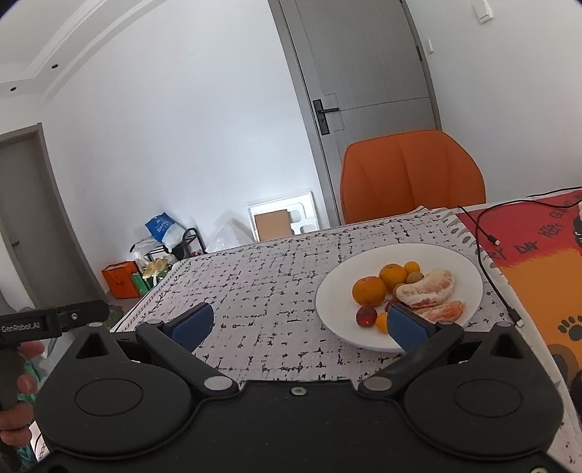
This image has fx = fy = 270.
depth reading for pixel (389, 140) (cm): 80.1
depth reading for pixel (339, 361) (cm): 26.6
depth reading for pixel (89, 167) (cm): 186.5
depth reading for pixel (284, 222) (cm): 182.3
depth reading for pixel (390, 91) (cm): 144.1
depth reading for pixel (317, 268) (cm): 45.4
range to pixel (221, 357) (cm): 31.5
